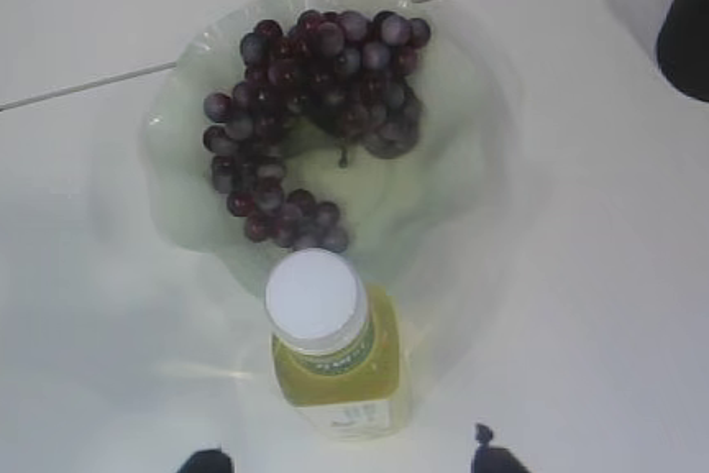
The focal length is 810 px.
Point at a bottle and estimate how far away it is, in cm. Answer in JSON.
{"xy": [335, 345], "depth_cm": 32.5}
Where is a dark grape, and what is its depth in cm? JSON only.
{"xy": [255, 46], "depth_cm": 51.3}
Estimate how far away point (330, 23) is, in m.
0.476
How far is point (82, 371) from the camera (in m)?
0.543
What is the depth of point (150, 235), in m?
0.567
